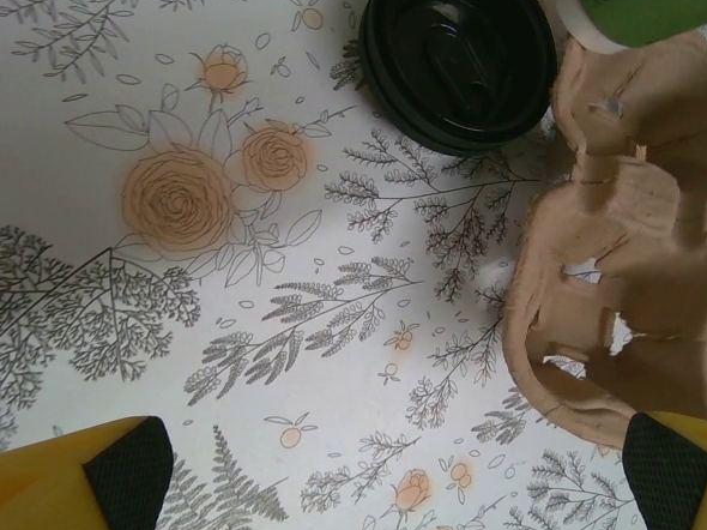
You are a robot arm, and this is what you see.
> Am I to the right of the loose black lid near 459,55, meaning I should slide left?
no
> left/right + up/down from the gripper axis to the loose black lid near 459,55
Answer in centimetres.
Shift 3.1 centimetres right and 6.5 centimetres up.
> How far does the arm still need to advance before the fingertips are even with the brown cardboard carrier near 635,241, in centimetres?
Estimated 12.6 centimetres.
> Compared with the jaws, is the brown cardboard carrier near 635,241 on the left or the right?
It's right for the brown cardboard carrier near 635,241.
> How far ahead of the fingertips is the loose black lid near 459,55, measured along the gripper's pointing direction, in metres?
Close to 0.164 metres.
